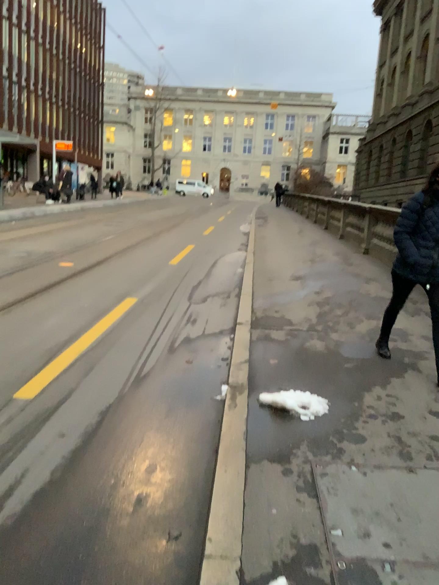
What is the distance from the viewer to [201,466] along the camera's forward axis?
2676 mm

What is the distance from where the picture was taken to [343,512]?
87.4 inches

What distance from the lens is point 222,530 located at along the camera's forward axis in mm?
2076

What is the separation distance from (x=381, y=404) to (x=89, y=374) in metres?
2.21

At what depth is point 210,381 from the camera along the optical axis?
3.87 meters

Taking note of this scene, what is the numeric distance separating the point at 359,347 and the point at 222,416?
1.82 m

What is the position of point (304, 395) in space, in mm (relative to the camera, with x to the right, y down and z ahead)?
(604, 772, 3439)

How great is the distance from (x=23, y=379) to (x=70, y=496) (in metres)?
1.59

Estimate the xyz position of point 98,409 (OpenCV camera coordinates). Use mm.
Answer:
(-808, 826, 3270)

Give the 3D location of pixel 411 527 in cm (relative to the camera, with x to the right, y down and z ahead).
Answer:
(84, 106, 213)

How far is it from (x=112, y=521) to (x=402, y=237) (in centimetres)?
282

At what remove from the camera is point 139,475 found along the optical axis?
256 cm

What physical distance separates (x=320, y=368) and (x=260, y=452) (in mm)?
1427

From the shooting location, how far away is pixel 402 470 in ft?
8.36

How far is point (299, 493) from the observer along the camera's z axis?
234cm

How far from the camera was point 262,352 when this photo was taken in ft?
14.3

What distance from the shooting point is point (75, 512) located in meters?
2.26

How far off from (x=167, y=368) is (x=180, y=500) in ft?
5.88
